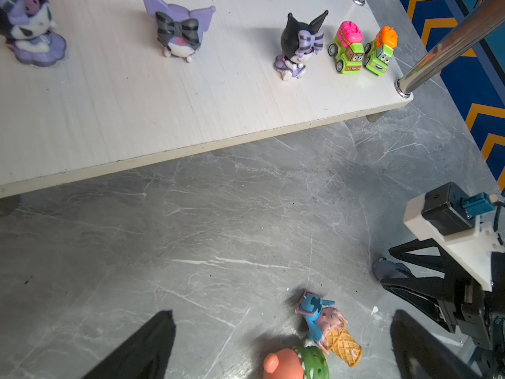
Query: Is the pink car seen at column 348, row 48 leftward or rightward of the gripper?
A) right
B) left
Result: A
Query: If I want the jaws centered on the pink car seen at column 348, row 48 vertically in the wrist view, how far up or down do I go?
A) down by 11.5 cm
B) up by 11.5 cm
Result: B
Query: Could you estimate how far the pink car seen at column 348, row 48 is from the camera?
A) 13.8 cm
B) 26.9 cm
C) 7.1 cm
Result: B
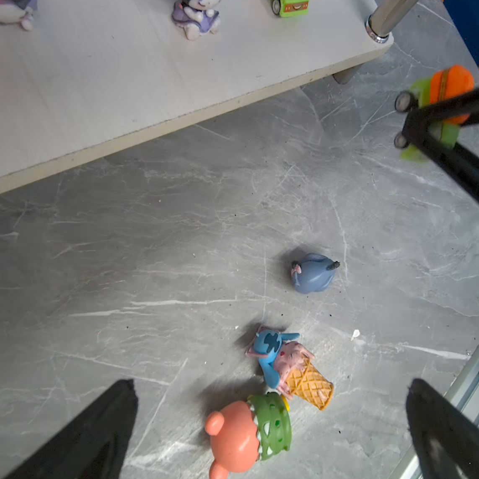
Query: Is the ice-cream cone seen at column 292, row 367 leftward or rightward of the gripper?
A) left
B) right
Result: B
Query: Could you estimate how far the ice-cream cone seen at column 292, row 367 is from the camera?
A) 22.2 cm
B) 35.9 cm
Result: A
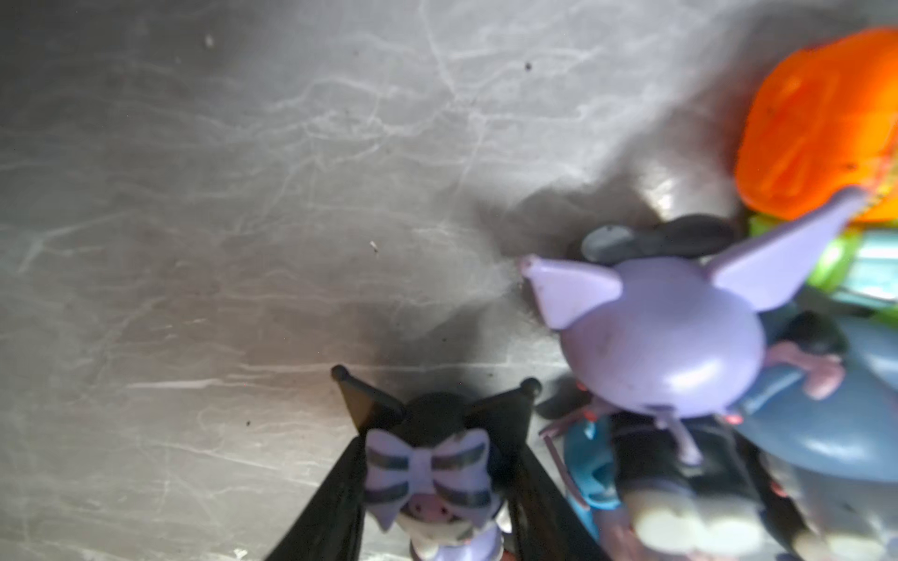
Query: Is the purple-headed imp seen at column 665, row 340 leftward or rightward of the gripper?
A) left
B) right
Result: B
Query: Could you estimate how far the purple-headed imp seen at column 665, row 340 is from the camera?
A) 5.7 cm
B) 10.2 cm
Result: A
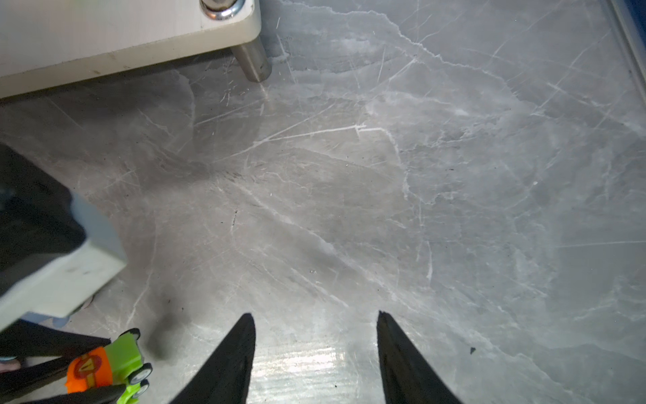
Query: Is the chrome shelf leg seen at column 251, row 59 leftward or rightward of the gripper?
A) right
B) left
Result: B
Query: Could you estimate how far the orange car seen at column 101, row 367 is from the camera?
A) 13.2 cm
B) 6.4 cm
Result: A
